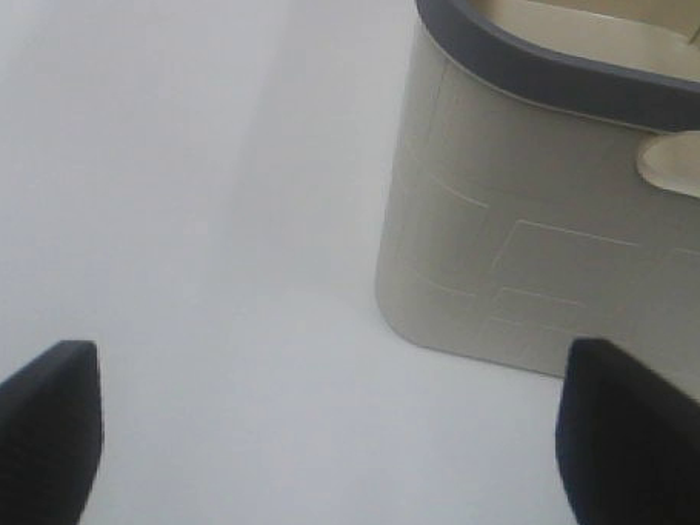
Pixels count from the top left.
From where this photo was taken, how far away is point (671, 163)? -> 264 mm
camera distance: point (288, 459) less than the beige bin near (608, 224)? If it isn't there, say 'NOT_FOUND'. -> no
